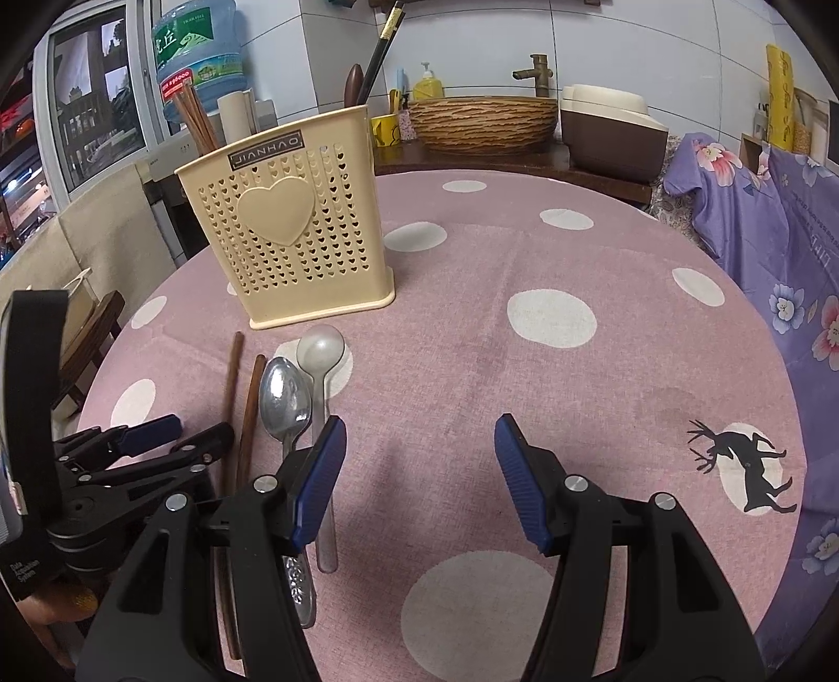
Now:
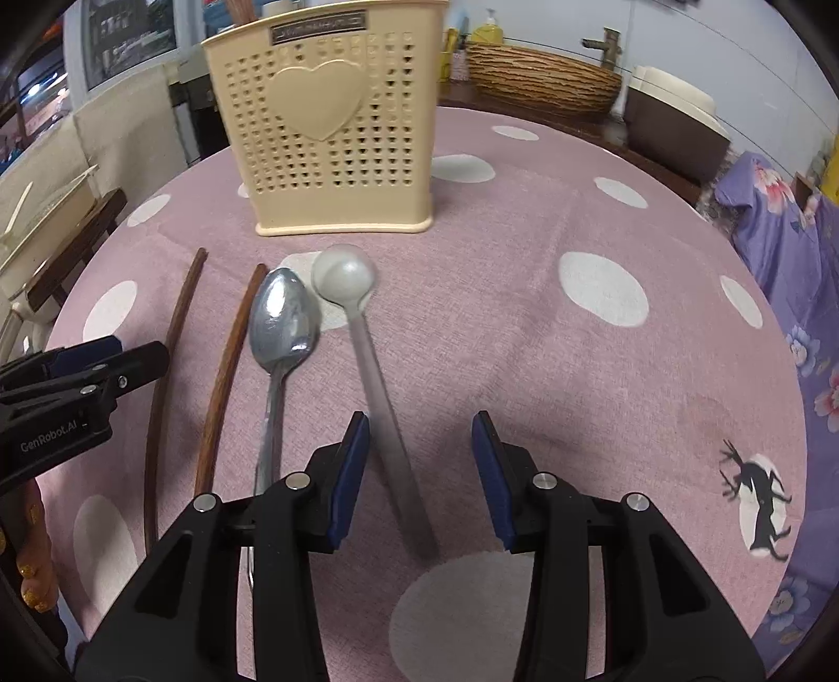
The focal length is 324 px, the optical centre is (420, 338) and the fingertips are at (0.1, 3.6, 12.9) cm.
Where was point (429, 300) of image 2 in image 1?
[399, 364]
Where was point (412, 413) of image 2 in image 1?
[396, 454]
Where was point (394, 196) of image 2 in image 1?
[357, 280]
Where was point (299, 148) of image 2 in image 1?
[272, 253]
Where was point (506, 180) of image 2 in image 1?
[457, 239]
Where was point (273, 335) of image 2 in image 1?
[279, 411]
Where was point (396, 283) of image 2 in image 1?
[371, 354]
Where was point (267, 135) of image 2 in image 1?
[245, 246]
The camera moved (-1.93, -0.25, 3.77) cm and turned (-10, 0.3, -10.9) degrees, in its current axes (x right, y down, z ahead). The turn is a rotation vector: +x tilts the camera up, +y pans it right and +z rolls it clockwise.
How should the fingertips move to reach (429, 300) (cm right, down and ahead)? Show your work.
In image 1: (399, 364)
Lens distortion: small
Without the rotation = (399, 364) rotated by (10, -0.3, 10.9) degrees = (398, 303)
Parallax in x = 398 − 429 = -31 px
Pixels from centre = 398 − 420 = -22 px
Depth = (focal length × move right − pixels from centre × move ahead) ÷ parallax = (324 × (-1.93) − (-22) × 3.77) ÷ (-31) = (-625.32 − (-82.94)) ÷ (-31) = -542.38 ÷ (-31) = 17.5 cm
Right of the camera = (x − centre x) × depth ÷ focal length = (429 − 420) × 17.5 ÷ 324 = 0.5 cm
Down from the camera = (y − centre y) × depth ÷ focal length = (300 − 338) × 17.5 ÷ 324 = -2.1 cm
From the fingertips = (right, down, depth) − fingertips = (0.5, -2.1, 17.5) − (0.1, 3.6, 12.9) = (0.4, -5.7, 4.6) cm
Between the fingers? no
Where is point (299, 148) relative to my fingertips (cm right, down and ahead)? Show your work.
In image 1: (272, 253)
Lens distortion: too large to triangulate
Depth ≈ 16.3 cm
Right of the camera ≈ -7.4 cm
Down from the camera ≈ -11.7 cm
From the fingertips = (right, down, depth) − fingertips = (-7.4, -11.7, 16.3) − (0.1, 3.6, 12.9) = (-7.5, -15.3, 3.4) cm
Between the fingers? no
